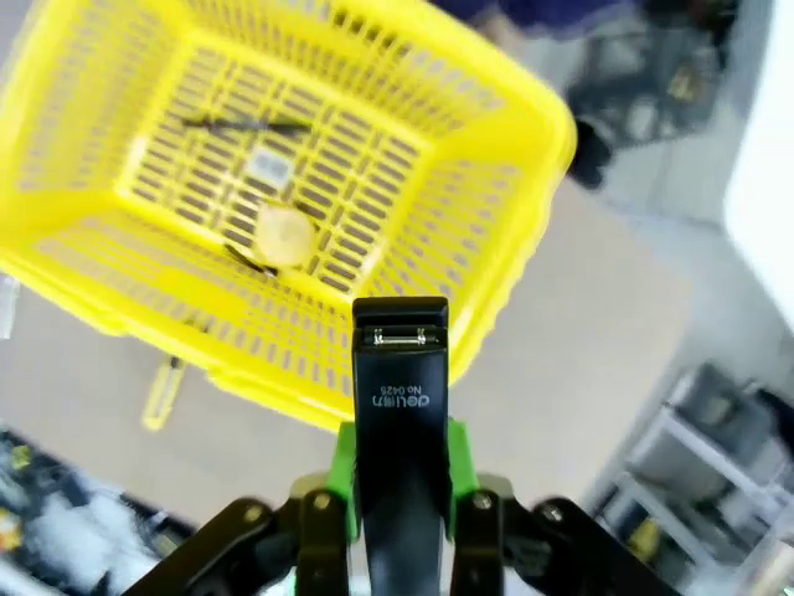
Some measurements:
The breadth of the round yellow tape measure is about 2.3 inches.
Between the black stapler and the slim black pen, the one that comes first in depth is the black stapler.
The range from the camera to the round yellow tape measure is 15.8 inches.
